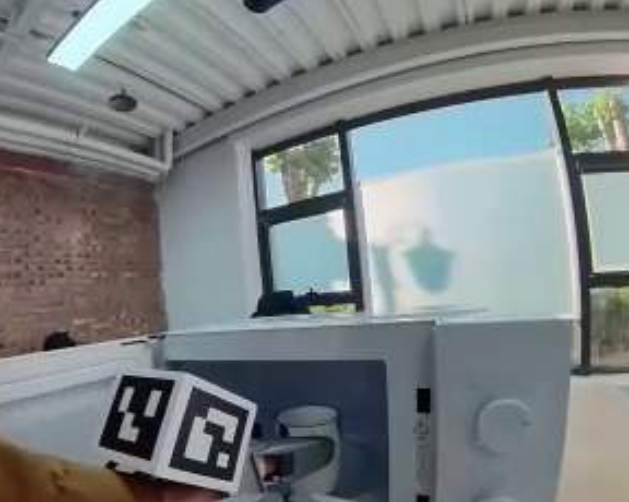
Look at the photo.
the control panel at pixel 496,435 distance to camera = 0.20 m
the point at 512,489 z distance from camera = 0.19 m
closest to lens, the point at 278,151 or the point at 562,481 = the point at 562,481
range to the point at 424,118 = 2.67 m
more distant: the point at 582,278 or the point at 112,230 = the point at 112,230
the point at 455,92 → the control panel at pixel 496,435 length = 2.90 m
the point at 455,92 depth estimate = 2.55 m
